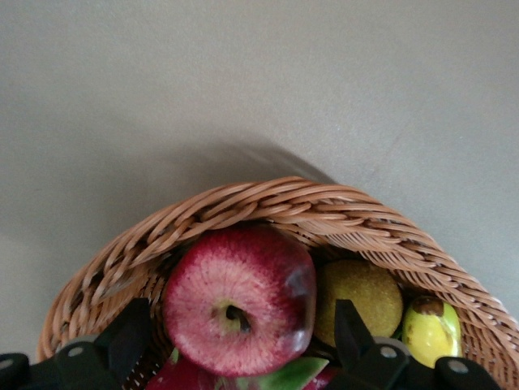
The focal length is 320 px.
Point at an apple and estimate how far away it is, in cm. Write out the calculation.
Position in the image: (238, 308)
Edges: (164, 299), (315, 299)
Span in pixels = 315 - 164 = 151 px
Real span: about 7.2 cm
Depth = focal length * real span / span in pixels = 320 * 7.2 / 151 = 15.3 cm
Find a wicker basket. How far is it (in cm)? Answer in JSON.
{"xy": [334, 218], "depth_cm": 15.3}
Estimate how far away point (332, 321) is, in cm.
18.1
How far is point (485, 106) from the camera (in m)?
0.213
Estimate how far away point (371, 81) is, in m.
0.196
